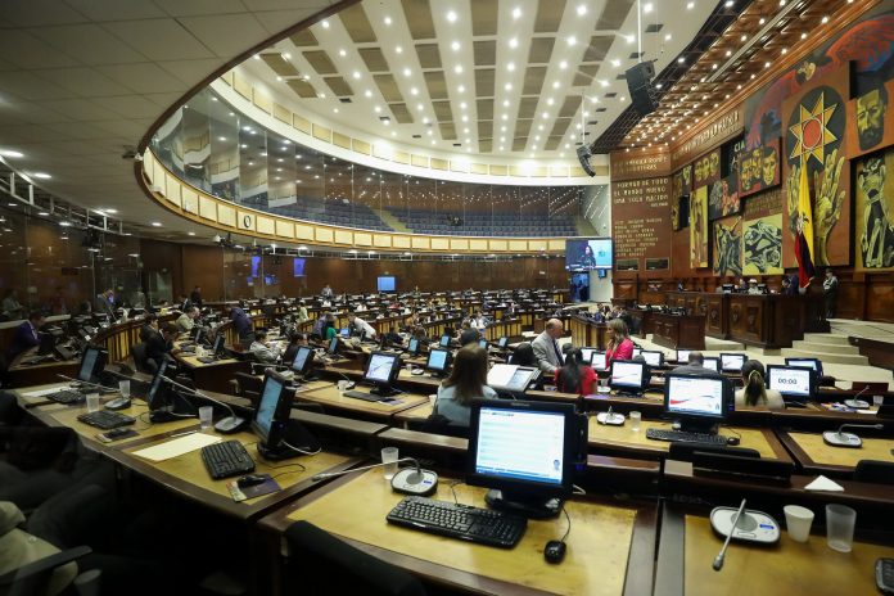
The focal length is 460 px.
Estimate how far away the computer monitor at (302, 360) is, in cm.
528.9
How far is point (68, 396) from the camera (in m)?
4.121
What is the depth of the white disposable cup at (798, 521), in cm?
169.3
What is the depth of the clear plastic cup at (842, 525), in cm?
164.8
